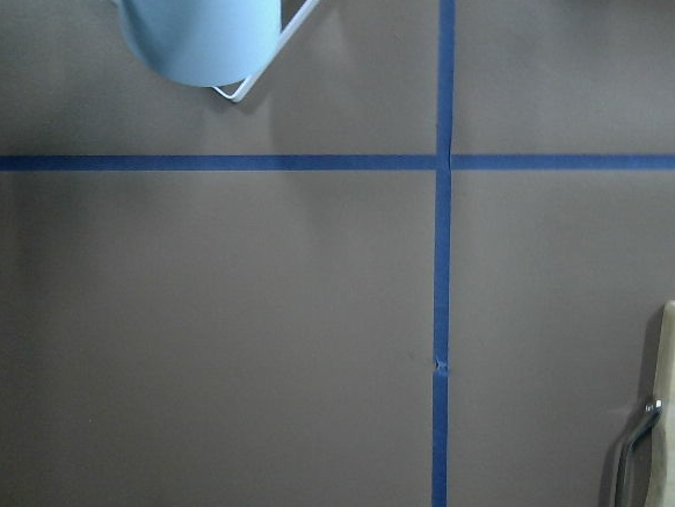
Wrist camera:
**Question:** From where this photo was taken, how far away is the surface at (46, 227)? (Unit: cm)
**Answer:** 35.5 cm

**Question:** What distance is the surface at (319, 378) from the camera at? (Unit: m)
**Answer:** 0.356 m

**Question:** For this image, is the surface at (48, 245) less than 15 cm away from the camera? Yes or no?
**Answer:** No

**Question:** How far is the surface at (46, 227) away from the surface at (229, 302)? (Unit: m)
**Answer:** 0.128 m

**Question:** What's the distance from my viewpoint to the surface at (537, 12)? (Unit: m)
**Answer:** 0.327 m

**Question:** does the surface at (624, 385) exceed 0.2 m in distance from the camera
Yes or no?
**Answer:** Yes

